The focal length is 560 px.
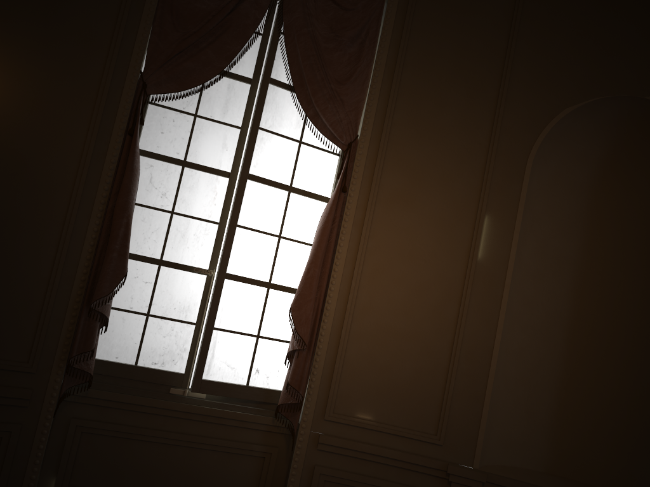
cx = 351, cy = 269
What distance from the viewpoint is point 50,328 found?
2.94m

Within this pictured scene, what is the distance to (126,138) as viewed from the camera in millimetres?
3093

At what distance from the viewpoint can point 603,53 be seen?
3.33 metres

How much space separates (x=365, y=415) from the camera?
3.29 metres

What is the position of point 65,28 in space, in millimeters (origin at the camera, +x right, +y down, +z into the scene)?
(-1502, -1271, 2963)

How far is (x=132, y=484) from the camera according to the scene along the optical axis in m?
3.28

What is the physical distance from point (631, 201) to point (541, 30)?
47.2 inches

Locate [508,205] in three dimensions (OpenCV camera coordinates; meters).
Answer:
(0.94, -0.38, 3.34)

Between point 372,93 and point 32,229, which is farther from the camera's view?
point 372,93

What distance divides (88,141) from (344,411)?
2060 mm

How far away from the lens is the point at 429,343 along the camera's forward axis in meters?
3.31

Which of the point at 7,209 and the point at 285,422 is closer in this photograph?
the point at 7,209

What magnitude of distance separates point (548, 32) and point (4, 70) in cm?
304

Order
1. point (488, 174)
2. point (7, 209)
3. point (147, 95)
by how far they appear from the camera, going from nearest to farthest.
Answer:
point (7, 209), point (147, 95), point (488, 174)

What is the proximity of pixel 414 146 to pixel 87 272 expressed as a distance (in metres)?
2.01

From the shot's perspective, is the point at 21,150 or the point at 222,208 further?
the point at 222,208

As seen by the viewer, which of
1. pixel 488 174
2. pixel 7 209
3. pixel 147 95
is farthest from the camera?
pixel 488 174

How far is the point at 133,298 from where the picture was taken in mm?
3328

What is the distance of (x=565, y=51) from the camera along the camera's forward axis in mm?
3397

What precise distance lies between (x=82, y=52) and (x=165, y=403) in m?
2.00

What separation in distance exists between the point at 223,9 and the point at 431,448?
2.80 meters

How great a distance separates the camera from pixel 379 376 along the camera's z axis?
10.9 ft

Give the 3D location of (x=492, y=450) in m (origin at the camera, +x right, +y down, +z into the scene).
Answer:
(0.84, 1.08, 3.35)
